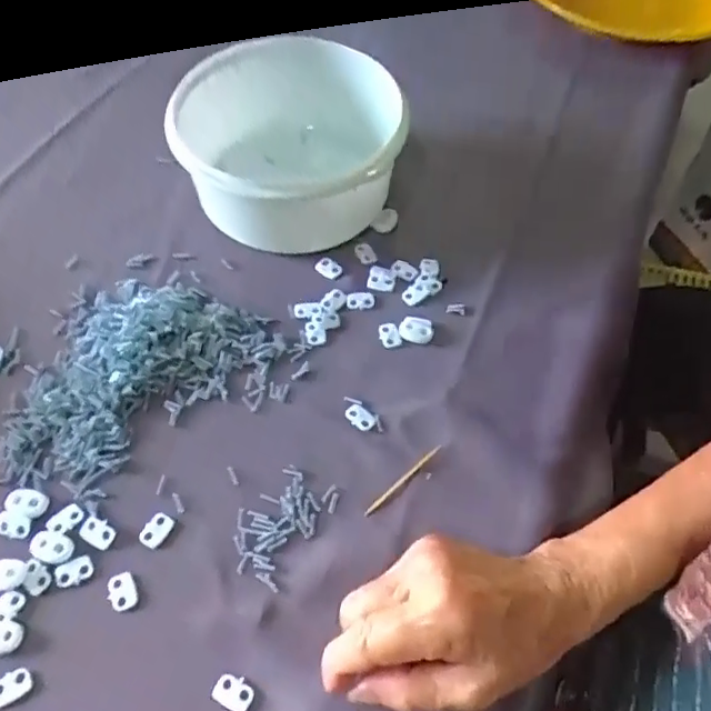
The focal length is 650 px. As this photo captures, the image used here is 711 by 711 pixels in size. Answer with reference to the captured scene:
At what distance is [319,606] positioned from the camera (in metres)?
0.338

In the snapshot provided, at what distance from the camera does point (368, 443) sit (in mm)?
393

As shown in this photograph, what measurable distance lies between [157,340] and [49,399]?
0.237 feet

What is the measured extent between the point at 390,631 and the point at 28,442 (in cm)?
24.2

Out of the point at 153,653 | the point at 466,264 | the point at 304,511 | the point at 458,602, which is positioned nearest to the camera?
the point at 458,602

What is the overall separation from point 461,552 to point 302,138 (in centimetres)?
34.7

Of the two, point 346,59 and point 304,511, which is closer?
point 304,511

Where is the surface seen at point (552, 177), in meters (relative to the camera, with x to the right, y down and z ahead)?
(0.169, -0.153, 0.554)

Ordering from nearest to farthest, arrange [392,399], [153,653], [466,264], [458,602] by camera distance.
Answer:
[458,602]
[153,653]
[392,399]
[466,264]

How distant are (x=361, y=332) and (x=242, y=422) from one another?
10.1 cm

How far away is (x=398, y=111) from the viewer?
1.471ft

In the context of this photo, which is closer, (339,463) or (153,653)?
(153,653)

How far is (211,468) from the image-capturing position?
1.239 ft

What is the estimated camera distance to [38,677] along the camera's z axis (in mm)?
319

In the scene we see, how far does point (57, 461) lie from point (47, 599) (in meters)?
0.077

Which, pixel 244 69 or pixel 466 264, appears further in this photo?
pixel 466 264

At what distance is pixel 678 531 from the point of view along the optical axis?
32.1cm

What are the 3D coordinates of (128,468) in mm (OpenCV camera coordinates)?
(-133, 66, 378)

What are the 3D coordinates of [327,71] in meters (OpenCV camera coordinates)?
(-0.020, -0.200, 0.454)

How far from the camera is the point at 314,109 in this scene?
48.5 centimetres

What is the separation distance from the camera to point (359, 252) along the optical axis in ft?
1.541

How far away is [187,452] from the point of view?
38.2cm

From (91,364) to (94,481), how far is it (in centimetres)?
7.4
